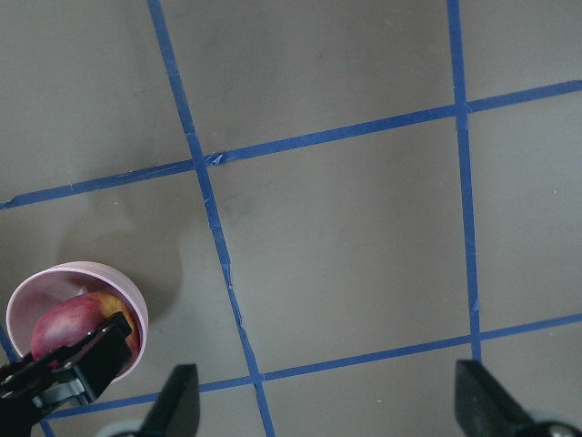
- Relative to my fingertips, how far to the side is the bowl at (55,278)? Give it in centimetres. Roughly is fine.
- 22 centimetres to the left
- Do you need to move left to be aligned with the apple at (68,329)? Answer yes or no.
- Yes
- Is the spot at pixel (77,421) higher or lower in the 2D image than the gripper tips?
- Lower
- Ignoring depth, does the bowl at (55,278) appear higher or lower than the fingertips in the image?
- Higher
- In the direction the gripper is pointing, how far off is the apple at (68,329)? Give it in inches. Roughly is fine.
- Around 7 inches
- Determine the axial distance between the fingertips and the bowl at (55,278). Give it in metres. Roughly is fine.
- Around 0.20 metres
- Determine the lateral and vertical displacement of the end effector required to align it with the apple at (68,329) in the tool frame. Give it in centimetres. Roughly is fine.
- 19 centimetres to the left, then 5 centimetres down
